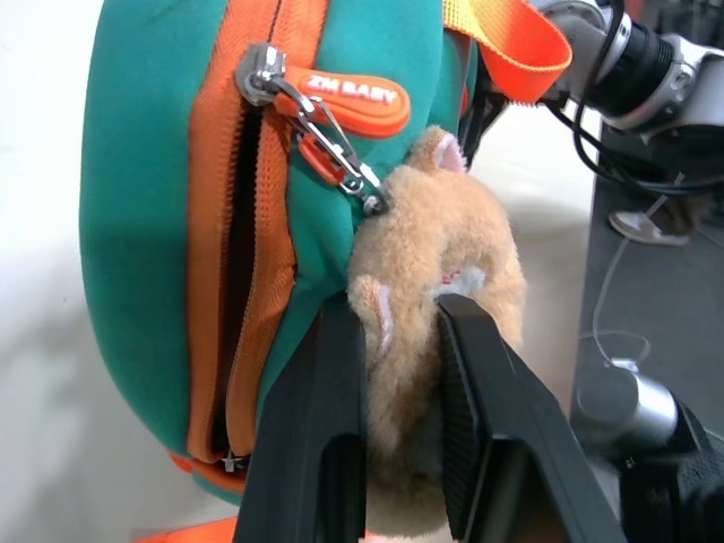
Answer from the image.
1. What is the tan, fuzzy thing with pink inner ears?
A plush animal toy
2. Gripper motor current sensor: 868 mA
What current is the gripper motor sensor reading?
868 mA
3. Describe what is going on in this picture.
A black gripper is closed around a small fuzzy stuffed animal next to a green and orange bag lying on a white surface. The bag's zipper is partly open. Parts of robotic equipment, cables and a dark floor can be seen on the right.
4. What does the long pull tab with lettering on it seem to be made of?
It seems to be made of soft rubber or a rubbery plastic.
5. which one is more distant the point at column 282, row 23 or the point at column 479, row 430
The point at column 282, row 23
